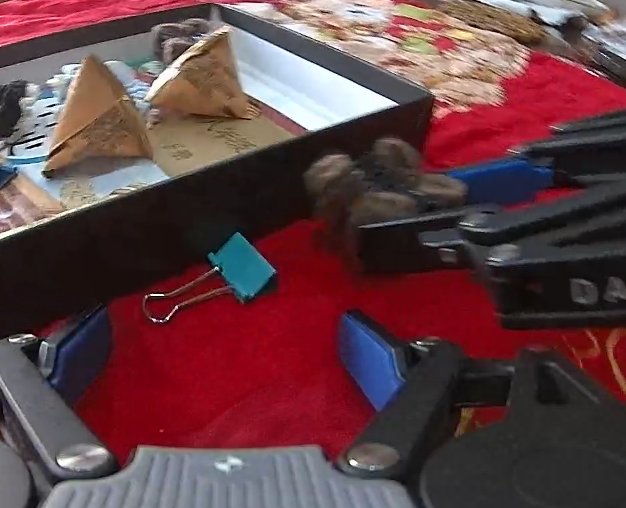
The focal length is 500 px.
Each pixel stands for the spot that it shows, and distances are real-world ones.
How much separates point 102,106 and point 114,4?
1.180 feet

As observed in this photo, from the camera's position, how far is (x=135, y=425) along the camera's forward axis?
133mm

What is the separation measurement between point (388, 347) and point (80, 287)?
0.10 meters

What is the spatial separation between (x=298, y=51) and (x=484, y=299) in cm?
19.7

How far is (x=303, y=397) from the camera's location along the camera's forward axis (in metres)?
0.15

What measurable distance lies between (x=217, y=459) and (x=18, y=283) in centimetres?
11.0

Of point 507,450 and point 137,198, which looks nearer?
point 507,450

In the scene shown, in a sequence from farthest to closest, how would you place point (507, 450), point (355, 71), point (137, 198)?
point (355, 71), point (137, 198), point (507, 450)

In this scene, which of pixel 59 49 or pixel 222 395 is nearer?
pixel 222 395

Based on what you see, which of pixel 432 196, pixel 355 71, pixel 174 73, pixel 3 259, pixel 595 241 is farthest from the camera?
pixel 355 71

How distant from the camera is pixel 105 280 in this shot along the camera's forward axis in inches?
6.29

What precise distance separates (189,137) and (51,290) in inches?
5.00

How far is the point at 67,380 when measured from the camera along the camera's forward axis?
0.10m

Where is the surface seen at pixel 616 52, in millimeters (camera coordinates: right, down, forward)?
(412, -242, 524)

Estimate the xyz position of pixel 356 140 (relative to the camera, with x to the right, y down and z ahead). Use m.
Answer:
(0.019, -0.047, 0.204)

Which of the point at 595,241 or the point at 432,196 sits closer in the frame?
the point at 595,241

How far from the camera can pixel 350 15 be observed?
0.46 meters

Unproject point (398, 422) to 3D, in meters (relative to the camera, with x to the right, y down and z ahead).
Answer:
(0.014, 0.027, 0.076)

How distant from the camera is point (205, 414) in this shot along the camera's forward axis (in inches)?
5.49

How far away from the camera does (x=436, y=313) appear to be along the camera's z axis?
0.18m

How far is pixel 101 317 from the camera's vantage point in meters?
0.13

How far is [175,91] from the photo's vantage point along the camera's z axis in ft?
0.81

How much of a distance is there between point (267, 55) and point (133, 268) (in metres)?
0.21
